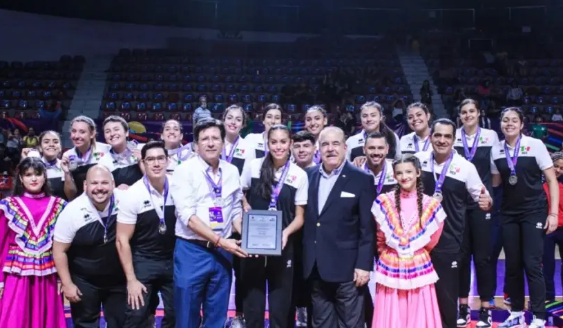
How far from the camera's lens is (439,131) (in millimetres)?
4254

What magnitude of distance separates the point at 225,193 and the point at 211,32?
1573cm

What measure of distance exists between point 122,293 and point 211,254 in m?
0.74

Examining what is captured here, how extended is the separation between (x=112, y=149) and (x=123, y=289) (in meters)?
1.34

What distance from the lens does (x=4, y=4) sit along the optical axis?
56.4ft

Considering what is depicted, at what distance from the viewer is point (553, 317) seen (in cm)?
496

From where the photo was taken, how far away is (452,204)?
4186 millimetres

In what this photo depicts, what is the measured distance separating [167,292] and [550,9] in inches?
735

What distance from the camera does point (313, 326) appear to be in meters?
3.91

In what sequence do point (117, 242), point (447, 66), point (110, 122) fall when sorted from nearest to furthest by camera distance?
1. point (117, 242)
2. point (110, 122)
3. point (447, 66)

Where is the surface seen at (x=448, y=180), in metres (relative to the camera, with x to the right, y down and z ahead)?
(1.23, 0.13, 4.19)

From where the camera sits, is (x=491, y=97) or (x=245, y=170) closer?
(x=245, y=170)

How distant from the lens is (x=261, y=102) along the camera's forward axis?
14363mm

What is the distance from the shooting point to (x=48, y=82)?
1538 centimetres

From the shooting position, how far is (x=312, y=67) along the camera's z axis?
16413 mm

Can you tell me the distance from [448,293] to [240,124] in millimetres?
2199

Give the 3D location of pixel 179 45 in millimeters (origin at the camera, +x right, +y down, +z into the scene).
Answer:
(-3284, -3805, 18177)

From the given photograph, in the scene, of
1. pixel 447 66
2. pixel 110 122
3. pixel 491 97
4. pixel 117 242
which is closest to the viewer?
pixel 117 242

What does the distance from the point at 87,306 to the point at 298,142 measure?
1903mm

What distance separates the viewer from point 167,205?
3.86 m

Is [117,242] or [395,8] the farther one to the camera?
[395,8]

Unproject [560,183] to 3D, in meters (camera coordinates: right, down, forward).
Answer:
(2.76, 0.19, 5.62)

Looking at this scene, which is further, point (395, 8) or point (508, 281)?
point (395, 8)
